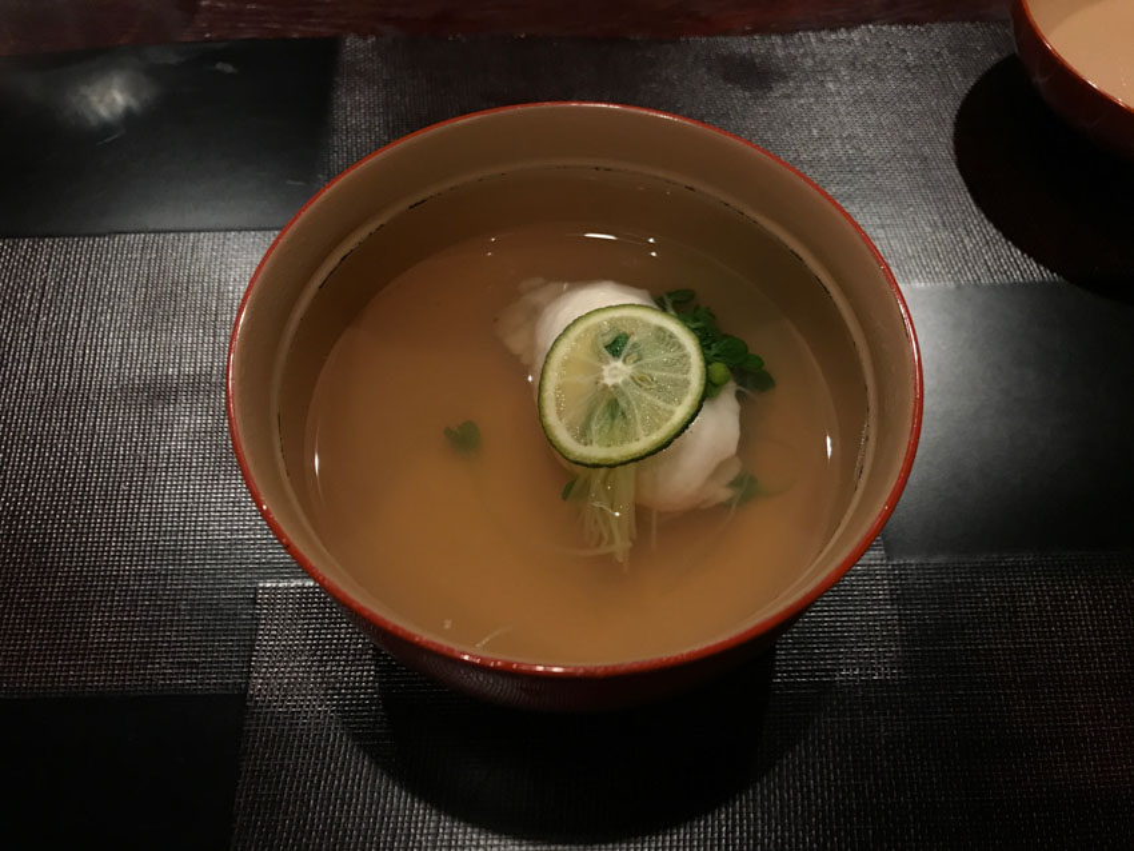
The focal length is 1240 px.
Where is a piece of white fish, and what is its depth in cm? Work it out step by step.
Location: (691, 450)
Endpoints: (526, 282), (731, 495)
Apparent size = √((731 - 526)² + (495 - 282)²) = 296 px
Actual size ≈ 6.2 cm
Distance from the camera = focal length × actual size / apparent size = 1240 × 6.2 / 296 = 26.0 cm
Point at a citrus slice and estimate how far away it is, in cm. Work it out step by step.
Location: (619, 384)
Endpoints: (550, 440), (689, 330)
Apparent size = √((689 - 550)² + (440 - 330)²) = 177 px
Actual size ≈ 3.6 cm
Distance from the camera = focal length × actual size / apparent size = 1240 × 3.6 / 177 = 25.2 cm
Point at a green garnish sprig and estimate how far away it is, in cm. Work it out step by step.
Location: (717, 346)
Endpoints: (669, 291), (761, 392)
Apparent size = √((761 - 669)² + (392 - 291)²) = 137 px
Actual size ≈ 3.0 cm
Distance from the camera = focal length × actual size / apparent size = 1240 × 3.0 / 137 = 27.2 cm
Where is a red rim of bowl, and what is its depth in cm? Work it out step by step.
Location: (582, 667)
Endpoints: (240, 464), (918, 438)
Apparent size = √((918 - 240)² + (464 - 438)²) = 678 px
Actual size ≈ 11.1 cm
Distance from the camera = focal length × actual size / apparent size = 1240 × 11.1 / 678 = 20.3 cm
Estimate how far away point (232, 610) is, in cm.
27.3
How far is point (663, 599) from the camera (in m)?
0.250
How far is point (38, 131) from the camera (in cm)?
34.2
